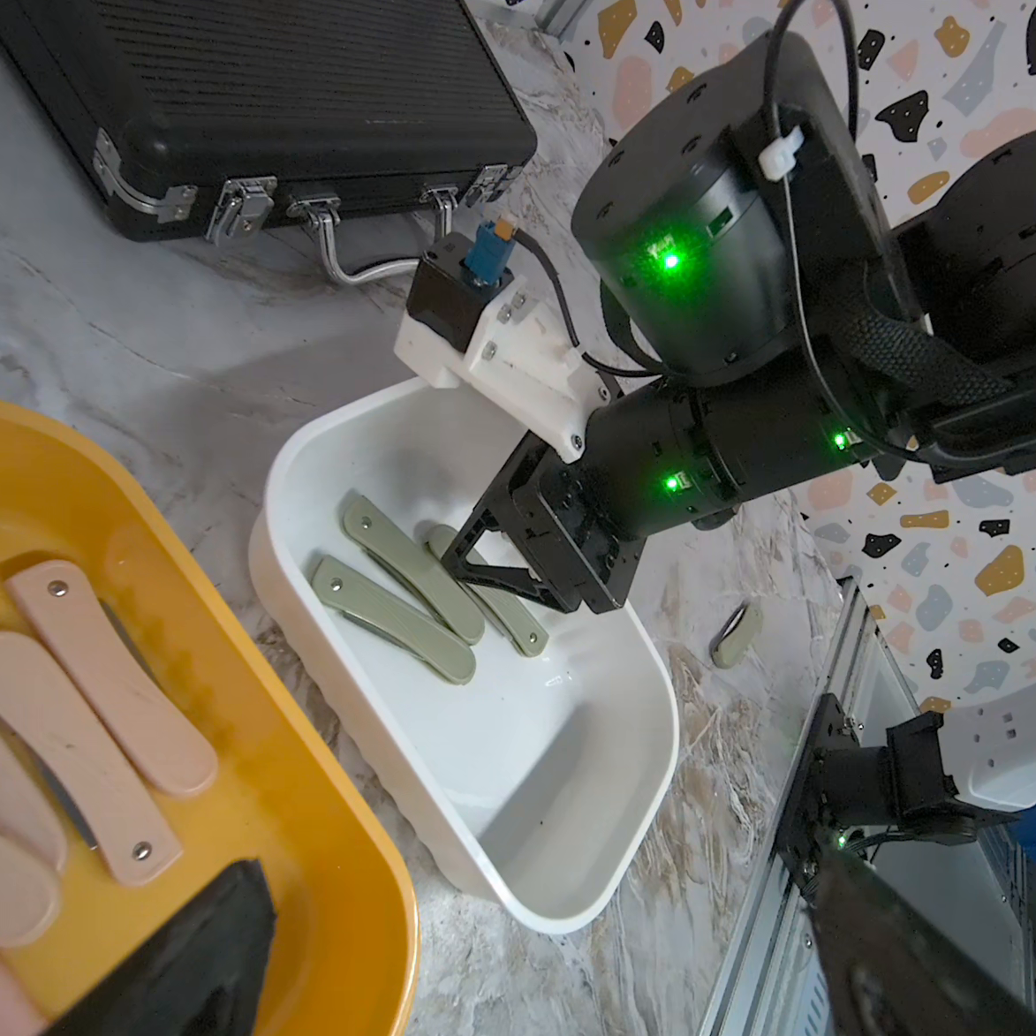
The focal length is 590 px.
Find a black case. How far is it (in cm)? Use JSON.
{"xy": [350, 98], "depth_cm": 31.7}
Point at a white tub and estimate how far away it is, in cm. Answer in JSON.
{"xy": [526, 764], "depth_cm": 34.4}
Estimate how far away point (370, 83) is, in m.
0.331
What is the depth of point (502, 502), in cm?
24.7
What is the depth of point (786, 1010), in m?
0.442
